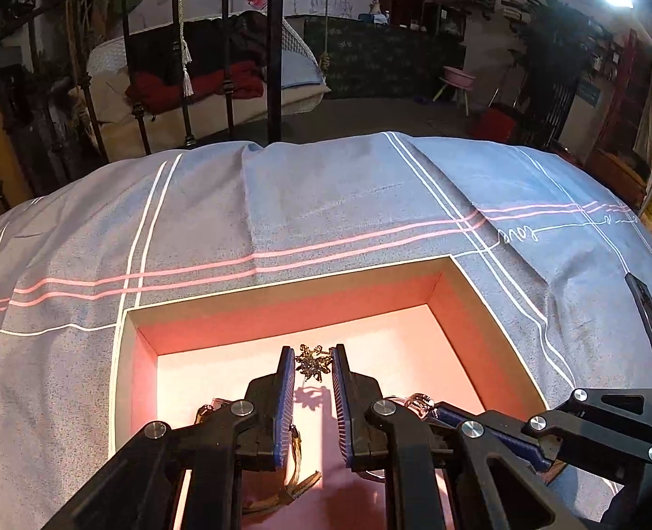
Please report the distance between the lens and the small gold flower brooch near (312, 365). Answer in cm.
13cm
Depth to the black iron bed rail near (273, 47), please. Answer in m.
0.55m
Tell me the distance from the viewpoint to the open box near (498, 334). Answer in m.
0.13m
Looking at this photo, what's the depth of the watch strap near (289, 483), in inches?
4in
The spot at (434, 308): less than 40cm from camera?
yep
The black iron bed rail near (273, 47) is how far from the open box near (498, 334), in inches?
29in
